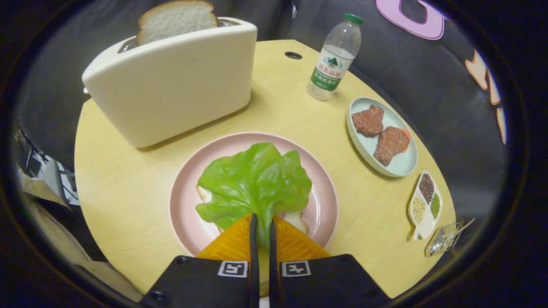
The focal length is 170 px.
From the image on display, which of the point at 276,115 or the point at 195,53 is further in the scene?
the point at 276,115

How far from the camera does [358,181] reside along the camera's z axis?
10.12 inches

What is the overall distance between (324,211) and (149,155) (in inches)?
10.83

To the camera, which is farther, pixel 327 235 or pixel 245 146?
pixel 245 146

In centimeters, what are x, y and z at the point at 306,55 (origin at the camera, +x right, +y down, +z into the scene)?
(10.4, -34.9, 42.9)

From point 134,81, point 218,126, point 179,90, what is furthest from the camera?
point 218,126

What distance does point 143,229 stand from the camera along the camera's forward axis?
158 millimetres

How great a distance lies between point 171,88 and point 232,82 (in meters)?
0.083

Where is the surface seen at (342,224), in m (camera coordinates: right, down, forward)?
(0.105, 0.122, 0.218)

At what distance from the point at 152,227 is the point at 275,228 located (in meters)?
0.182

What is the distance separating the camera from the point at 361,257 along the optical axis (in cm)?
19.2

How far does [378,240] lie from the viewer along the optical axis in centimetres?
20.9

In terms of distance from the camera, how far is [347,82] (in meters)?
0.396

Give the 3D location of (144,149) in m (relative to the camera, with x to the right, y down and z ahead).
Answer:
(-0.210, -0.008, 0.213)

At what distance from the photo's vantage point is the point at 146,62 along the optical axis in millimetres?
96

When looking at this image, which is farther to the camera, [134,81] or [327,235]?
[327,235]

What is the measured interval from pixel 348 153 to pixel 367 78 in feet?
1.402

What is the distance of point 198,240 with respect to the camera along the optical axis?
16.3 cm

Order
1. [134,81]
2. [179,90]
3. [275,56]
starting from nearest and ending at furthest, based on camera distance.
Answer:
1. [134,81]
2. [179,90]
3. [275,56]

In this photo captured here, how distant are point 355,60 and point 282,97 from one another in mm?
413

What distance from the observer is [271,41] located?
0.454 meters

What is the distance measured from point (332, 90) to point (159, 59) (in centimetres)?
30.3

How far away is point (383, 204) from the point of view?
24.3cm
